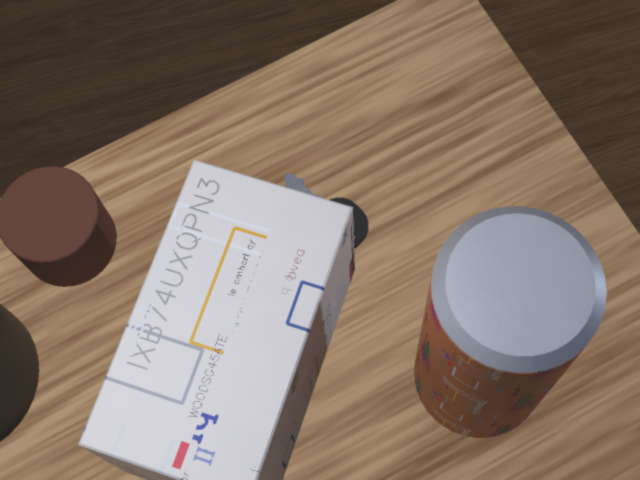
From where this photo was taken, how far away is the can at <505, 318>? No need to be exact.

Close to 32 cm.

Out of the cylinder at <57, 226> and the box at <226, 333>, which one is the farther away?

That's the cylinder.

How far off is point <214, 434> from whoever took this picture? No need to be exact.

It's 37 cm away.

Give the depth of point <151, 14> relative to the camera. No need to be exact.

That's 181 cm.

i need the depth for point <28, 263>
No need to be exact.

I'd estimate 44 cm.

